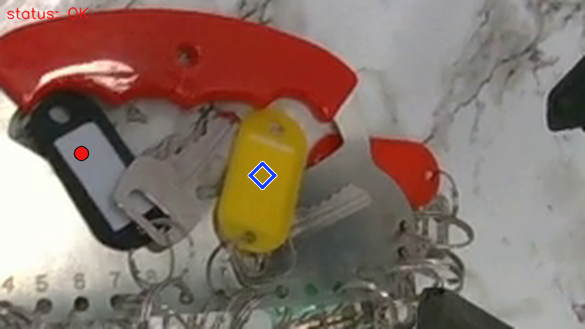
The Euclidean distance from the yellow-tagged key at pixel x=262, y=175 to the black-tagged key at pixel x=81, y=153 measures 5.3 centimetres.
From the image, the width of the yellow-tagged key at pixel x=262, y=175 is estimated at 2.3 centimetres.
